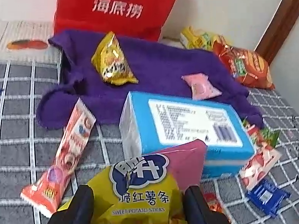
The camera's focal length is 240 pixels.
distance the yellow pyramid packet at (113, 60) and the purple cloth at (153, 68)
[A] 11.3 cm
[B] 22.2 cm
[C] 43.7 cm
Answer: [A]
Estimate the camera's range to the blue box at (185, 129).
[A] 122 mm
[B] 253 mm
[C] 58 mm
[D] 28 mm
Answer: [B]
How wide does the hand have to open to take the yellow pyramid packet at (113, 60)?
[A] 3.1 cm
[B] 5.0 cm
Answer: [B]
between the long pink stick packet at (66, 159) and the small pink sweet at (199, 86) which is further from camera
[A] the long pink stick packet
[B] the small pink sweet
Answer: [B]
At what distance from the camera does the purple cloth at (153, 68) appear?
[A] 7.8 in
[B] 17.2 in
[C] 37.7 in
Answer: [B]
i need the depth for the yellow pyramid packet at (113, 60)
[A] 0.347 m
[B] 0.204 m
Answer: [A]
